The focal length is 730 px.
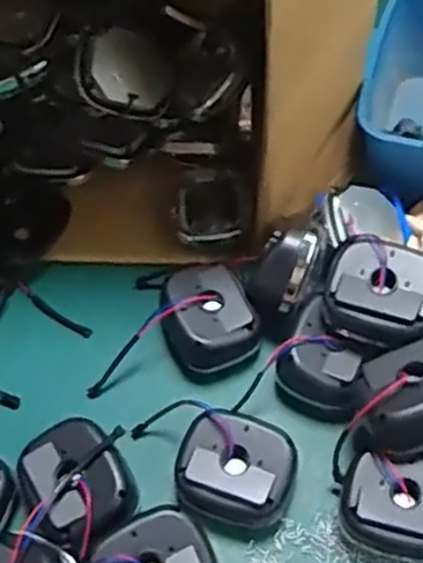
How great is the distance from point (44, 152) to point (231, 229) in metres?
0.285

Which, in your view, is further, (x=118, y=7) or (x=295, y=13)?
(x=118, y=7)

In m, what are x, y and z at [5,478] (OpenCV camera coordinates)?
(-0.200, 0.192, 0.711)

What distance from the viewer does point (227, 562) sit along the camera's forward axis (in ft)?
2.287

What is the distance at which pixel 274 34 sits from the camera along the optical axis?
0.621m

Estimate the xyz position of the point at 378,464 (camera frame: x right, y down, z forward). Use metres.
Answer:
(0.160, 0.175, 0.680)

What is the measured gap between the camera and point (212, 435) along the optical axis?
703 millimetres

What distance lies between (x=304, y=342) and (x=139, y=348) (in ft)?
0.608

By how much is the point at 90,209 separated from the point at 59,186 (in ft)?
0.157

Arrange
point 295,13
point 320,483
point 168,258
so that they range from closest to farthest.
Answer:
point 295,13 → point 320,483 → point 168,258

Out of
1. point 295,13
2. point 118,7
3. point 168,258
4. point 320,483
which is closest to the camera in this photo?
point 295,13

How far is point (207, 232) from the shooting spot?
867mm

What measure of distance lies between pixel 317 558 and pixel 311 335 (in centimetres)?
22.3

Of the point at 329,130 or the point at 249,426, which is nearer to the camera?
the point at 249,426

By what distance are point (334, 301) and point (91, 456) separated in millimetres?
281

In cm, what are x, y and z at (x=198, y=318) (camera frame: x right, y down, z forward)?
(-1.4, 4.0, 77.8)

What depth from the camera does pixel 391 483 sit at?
0.670m

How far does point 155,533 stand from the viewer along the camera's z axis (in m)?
0.655

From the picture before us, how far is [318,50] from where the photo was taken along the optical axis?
72.3 centimetres

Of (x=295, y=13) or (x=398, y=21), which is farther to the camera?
(x=398, y=21)

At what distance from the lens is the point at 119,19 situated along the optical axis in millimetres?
827

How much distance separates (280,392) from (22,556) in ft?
0.993

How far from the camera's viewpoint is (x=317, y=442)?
76.1cm
